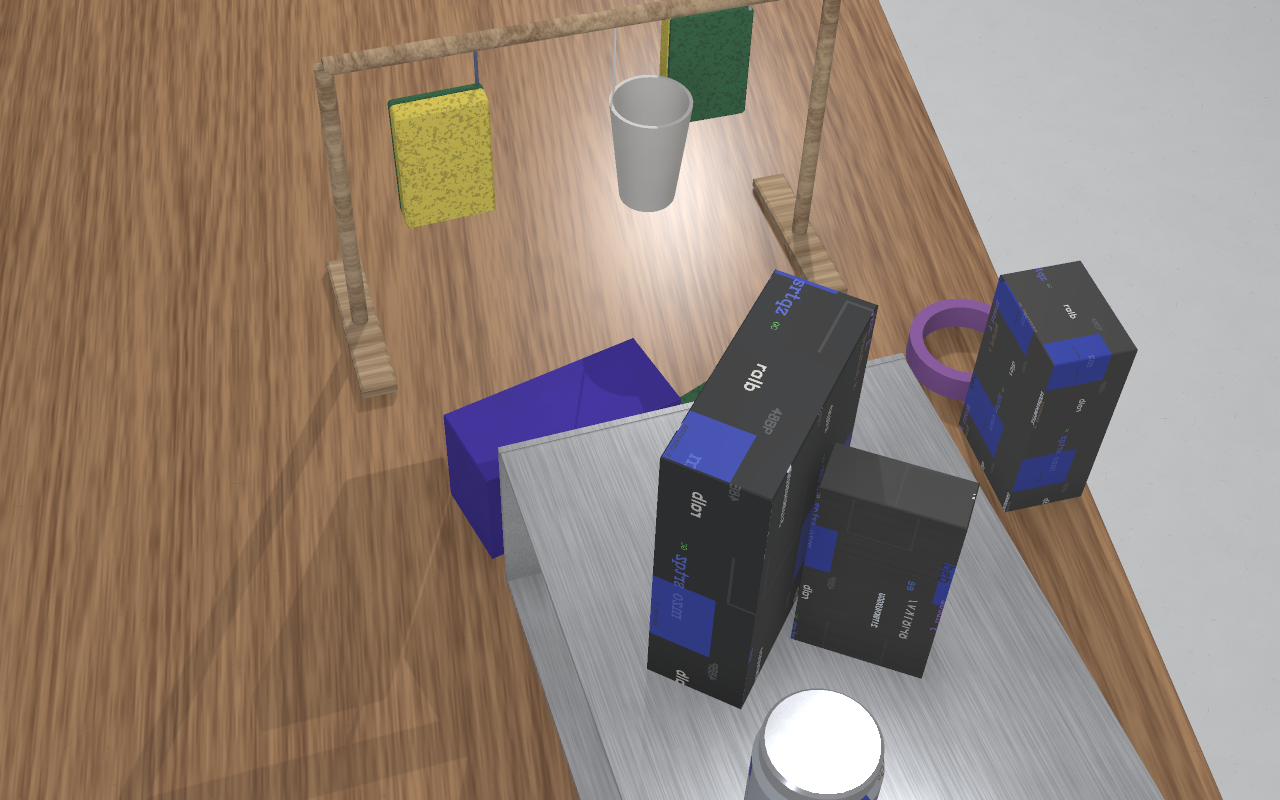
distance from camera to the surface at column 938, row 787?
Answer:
0.94 metres from the camera.
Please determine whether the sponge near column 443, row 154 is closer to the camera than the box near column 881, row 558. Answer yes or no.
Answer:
no
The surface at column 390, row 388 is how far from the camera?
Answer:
1.33 metres, roughly.
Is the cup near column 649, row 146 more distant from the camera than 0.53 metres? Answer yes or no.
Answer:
yes
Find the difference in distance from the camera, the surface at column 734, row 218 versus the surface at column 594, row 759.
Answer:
0.37 metres behind.
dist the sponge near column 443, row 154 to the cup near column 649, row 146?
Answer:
Close to 0.16 metres.
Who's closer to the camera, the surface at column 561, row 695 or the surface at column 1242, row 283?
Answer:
That would be the surface at column 561, row 695.
